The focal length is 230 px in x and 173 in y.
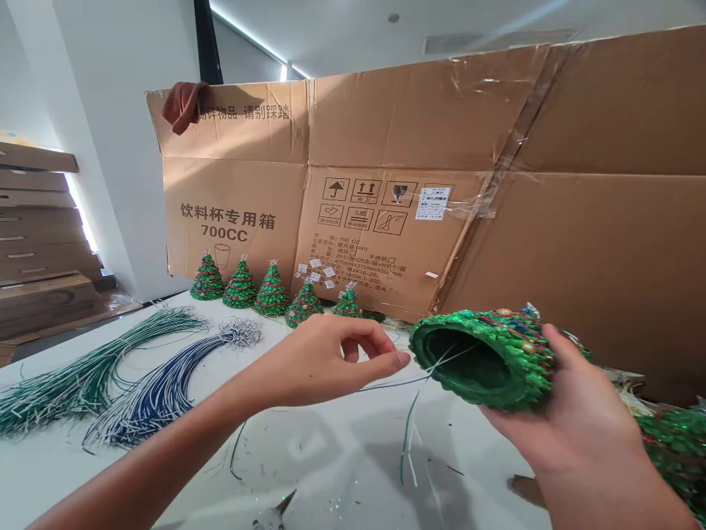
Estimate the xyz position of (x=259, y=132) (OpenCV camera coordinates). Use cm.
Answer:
(-21.8, -41.1, 51.7)

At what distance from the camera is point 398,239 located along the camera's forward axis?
53.8 cm

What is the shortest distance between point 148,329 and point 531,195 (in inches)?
32.26

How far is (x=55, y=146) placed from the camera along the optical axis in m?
1.09

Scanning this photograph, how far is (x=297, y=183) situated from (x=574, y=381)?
1.991 feet

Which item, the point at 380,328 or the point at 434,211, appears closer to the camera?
the point at 380,328

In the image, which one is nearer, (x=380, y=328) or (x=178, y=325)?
(x=380, y=328)

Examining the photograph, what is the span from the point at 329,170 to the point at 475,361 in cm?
53.0

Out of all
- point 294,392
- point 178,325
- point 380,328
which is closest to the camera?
point 294,392

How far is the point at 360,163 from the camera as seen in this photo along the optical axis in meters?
0.51

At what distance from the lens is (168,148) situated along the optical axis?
576 millimetres

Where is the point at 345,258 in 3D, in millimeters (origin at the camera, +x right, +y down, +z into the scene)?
(-23, -21, 591)

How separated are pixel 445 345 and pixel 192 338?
1.676ft

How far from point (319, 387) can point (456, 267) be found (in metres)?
0.46

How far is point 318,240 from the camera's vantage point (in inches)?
23.55

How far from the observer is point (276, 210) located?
60.1 centimetres

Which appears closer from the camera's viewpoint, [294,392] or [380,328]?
[294,392]

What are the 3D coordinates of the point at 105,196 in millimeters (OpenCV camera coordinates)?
(-1372, -508, 1101)

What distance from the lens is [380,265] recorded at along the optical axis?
0.57 meters

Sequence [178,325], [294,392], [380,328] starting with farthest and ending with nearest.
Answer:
[178,325] > [380,328] > [294,392]

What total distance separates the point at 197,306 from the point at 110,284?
6.527 feet

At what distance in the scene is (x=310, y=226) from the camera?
594 millimetres

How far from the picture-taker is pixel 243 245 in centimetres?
64.8
